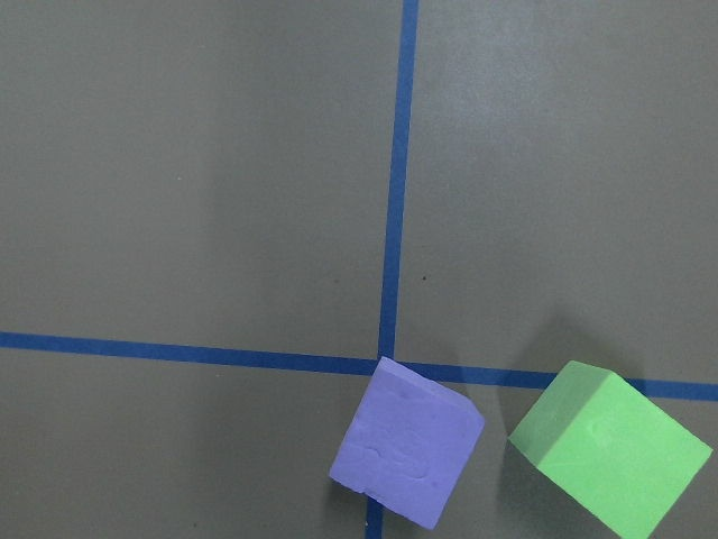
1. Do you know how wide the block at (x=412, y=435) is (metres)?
around 0.059 metres
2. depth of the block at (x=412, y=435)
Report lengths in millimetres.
around 259 millimetres
